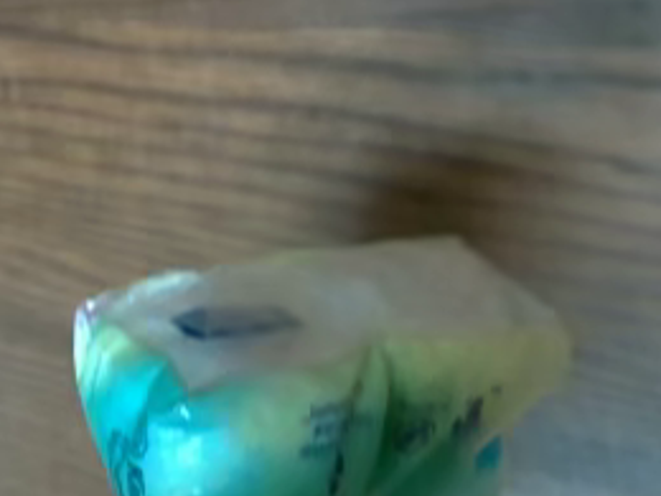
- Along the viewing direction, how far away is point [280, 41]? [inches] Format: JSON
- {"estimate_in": 6.7}
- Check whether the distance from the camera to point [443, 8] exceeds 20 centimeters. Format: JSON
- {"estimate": false}
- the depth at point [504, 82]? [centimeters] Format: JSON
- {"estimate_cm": 15.9}
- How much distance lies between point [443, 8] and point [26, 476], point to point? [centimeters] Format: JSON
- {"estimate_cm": 15.9}
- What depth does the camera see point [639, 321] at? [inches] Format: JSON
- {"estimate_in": 6.2}
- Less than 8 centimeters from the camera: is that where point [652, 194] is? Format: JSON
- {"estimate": false}
